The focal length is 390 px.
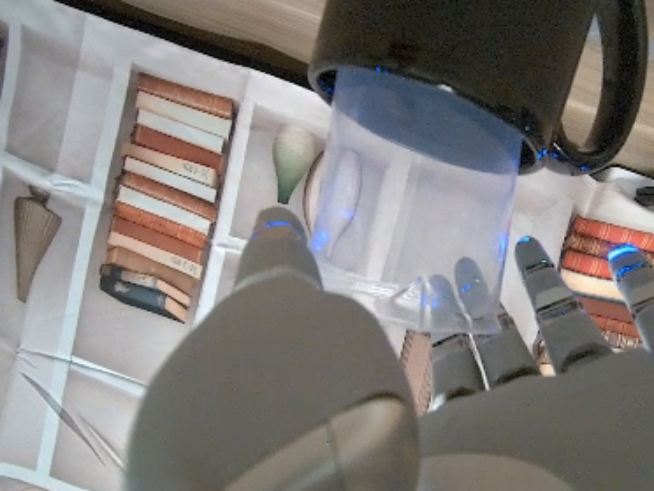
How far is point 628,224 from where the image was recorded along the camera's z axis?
0.375 meters

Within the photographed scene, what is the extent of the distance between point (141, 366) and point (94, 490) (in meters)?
0.169

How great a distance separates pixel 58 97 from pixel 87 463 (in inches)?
16.66

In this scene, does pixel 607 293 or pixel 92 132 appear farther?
pixel 92 132

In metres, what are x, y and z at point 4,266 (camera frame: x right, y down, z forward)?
(-0.401, 0.030, 0.614)

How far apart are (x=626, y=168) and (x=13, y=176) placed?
75.2cm

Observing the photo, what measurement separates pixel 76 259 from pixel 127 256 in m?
0.067

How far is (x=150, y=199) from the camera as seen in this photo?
1.789 ft

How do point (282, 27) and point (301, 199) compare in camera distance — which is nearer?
point (282, 27)

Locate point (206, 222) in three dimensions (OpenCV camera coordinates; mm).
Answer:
(-136, -23, 519)

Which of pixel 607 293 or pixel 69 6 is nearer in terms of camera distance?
pixel 607 293

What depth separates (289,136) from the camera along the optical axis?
49.3cm

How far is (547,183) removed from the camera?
0.385m

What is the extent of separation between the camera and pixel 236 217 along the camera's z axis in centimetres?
50.8

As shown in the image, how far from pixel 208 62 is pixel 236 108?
5.8 centimetres

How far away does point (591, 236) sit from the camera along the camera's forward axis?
39.3 centimetres

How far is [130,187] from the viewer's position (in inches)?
21.79

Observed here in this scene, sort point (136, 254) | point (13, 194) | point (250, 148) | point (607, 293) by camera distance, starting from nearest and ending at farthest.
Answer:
point (607, 293) → point (250, 148) → point (136, 254) → point (13, 194)

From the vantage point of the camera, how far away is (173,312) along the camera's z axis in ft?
1.758

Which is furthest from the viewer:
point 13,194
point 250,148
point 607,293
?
point 13,194

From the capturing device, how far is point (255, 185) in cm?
50.4

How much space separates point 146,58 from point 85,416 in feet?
1.371

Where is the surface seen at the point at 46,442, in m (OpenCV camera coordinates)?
(-0.352, 0.239, 0.588)
